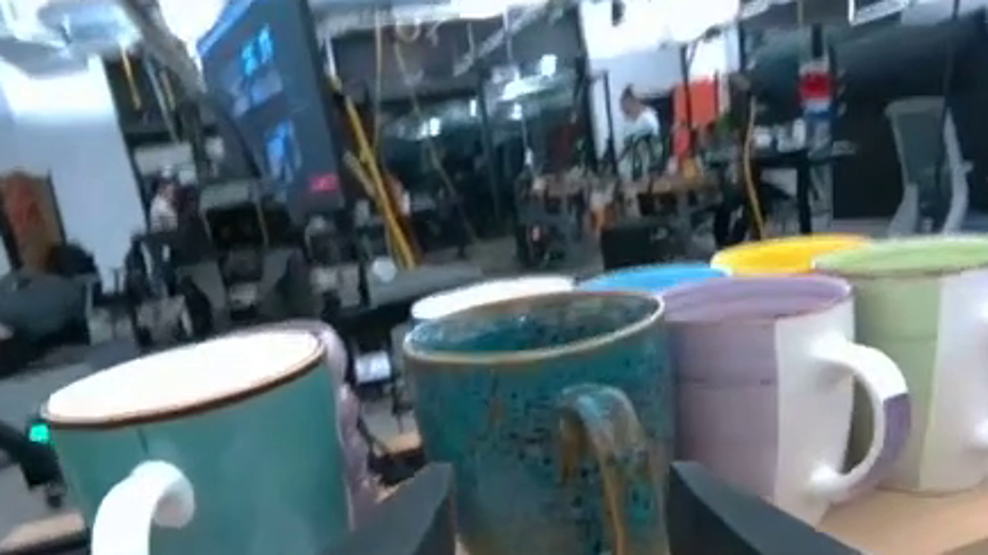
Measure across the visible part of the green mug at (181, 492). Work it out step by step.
Actual size ≈ 8.7 cm
Endpoints: (88, 521), (340, 443)
Size in the image = √((340 − 88)² + (521 − 443)²) = 264 px
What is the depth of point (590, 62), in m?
4.561
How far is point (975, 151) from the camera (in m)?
2.962
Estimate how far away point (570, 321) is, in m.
0.313
